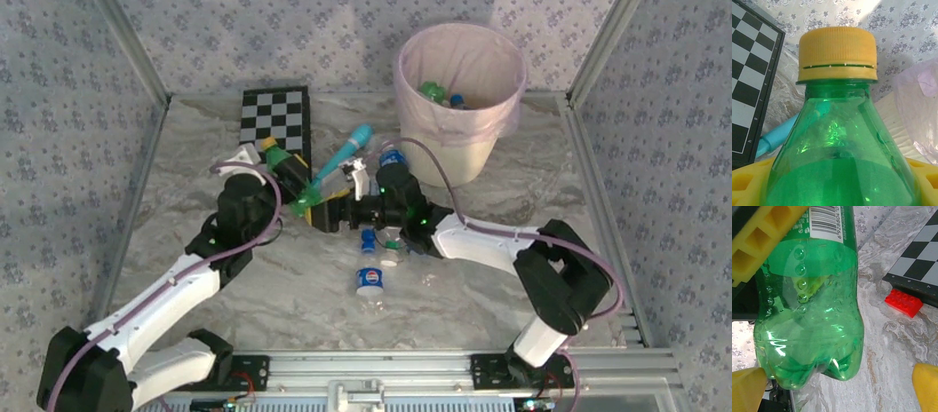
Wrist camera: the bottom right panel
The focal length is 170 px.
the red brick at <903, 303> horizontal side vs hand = right
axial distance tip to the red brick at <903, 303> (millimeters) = 203
